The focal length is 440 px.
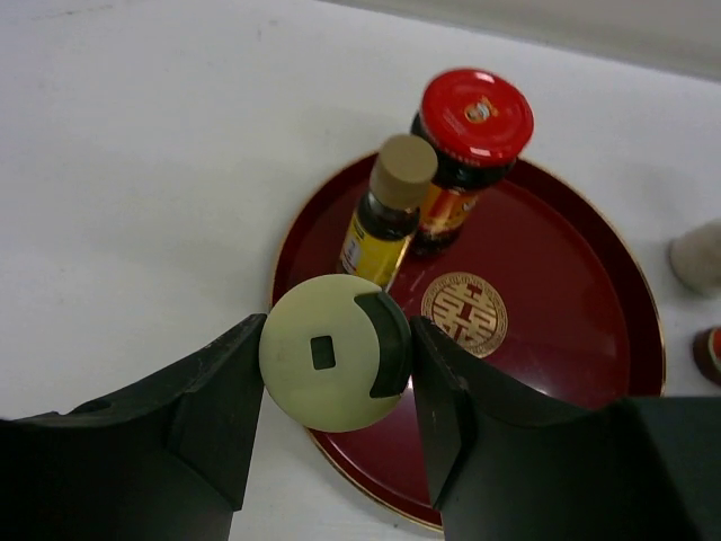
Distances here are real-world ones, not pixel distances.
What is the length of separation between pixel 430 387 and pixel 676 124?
51.8cm

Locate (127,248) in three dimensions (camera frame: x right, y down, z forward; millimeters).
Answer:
(-170, -21, 331)

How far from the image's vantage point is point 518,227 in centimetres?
38.3

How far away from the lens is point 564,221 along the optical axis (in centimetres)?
39.1

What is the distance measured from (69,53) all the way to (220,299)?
27.6cm

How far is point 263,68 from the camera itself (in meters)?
0.415

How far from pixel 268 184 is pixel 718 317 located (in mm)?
407

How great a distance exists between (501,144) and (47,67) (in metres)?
0.395

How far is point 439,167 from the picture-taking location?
251mm

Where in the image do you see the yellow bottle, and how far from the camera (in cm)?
(384, 221), 23.8 cm

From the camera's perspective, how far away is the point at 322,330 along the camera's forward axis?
13.2 centimetres

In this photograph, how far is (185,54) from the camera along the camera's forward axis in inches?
16.10

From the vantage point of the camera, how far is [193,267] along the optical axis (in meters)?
0.332

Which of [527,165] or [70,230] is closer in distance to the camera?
[70,230]

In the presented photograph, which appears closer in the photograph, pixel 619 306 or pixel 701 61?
pixel 619 306

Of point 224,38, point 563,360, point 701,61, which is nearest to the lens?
point 563,360

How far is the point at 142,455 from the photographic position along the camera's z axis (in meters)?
0.064

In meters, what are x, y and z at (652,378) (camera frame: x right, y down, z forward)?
(0.226, 0.076, 0.327)
